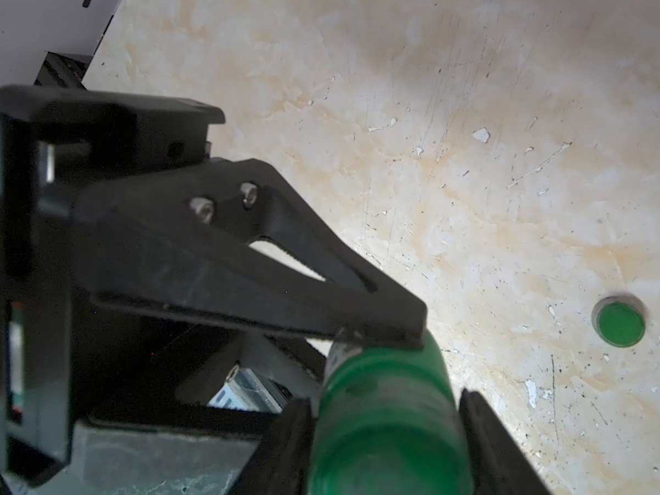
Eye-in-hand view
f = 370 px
How far is the green jar at [390, 483] laterally from where the fingertips are (millimetres)? Leave out the unit. Use signs: + is right.
Answer: 1
what sideways move puts the gripper in line with the green lid at [620, 321] (millimetres)? Leave out the unit. Use signs: + is right.
Answer: 176
What's the approach distance from the fingertips to the green lid at [620, 321] (millimetres)? Leave out the unit.
Answer: 149
